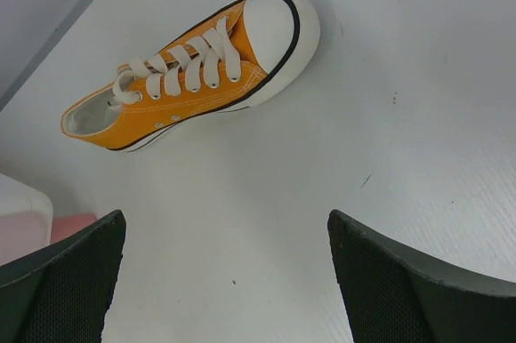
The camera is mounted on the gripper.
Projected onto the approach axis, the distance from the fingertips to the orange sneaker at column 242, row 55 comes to 15.2 centimeters.
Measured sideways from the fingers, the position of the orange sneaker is 1.2 centimeters to the right.
